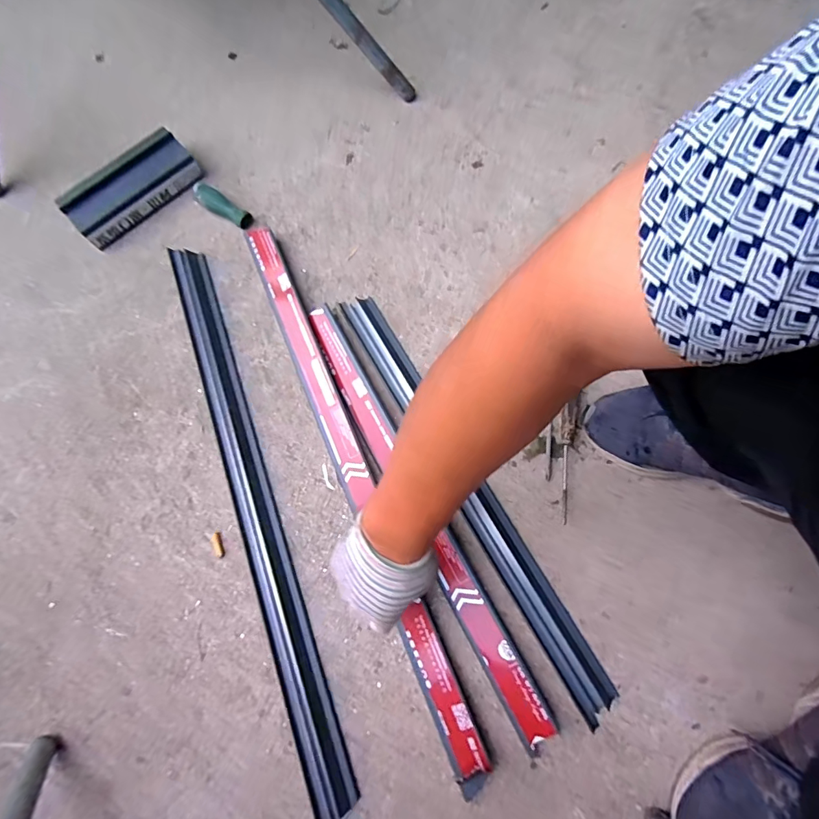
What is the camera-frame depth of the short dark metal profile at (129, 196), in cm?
70.1
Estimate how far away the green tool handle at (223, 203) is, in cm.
70.9
